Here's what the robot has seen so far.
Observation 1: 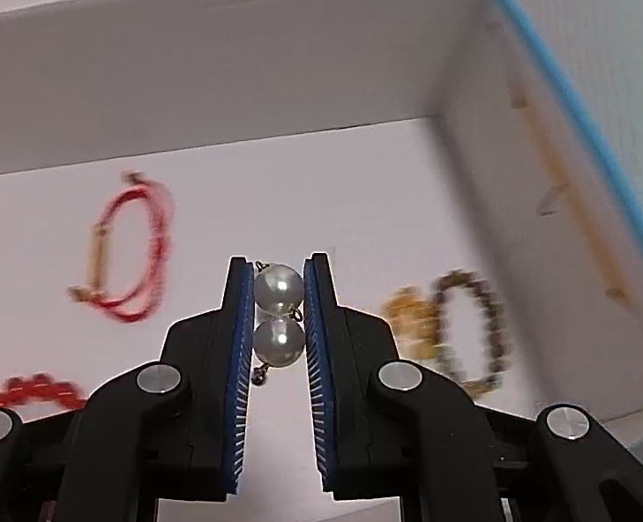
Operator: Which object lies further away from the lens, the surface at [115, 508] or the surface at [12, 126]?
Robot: the surface at [12, 126]
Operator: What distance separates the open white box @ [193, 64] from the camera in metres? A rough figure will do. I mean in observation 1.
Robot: 0.25 metres
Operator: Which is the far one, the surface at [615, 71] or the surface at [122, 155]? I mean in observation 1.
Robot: the surface at [615, 71]
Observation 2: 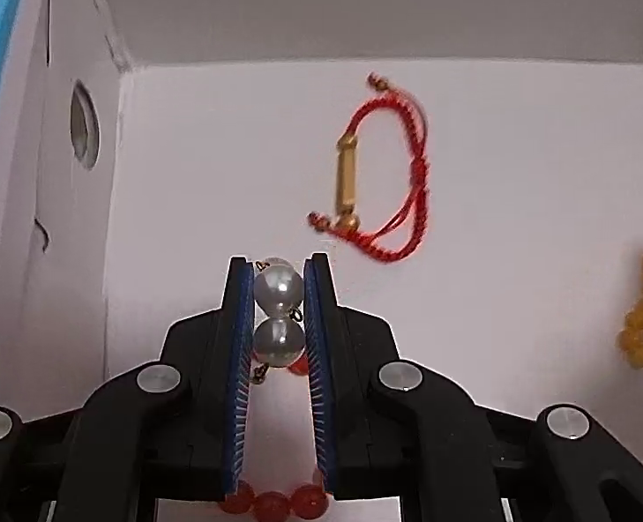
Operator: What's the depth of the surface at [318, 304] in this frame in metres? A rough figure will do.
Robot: 0.10 metres
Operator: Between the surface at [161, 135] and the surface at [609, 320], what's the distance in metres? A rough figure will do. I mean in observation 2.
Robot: 0.22 metres
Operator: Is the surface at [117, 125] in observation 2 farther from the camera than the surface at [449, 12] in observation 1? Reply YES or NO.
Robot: NO
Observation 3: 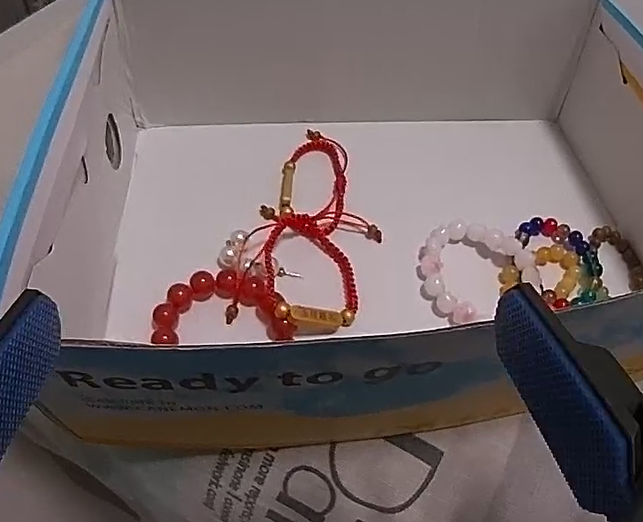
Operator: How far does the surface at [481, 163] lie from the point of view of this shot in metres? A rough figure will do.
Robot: 0.37 metres
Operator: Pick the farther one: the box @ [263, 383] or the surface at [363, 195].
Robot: the surface at [363, 195]
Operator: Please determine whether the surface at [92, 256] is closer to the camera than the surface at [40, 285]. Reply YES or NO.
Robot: NO
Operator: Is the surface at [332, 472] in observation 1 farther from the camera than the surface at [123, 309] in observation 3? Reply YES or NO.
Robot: NO
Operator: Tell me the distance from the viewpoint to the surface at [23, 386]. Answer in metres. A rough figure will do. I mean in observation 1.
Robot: 0.24 metres
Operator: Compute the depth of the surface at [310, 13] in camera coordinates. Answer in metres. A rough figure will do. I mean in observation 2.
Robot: 0.22 metres
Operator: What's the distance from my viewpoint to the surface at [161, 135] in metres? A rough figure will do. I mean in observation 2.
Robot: 0.23 metres
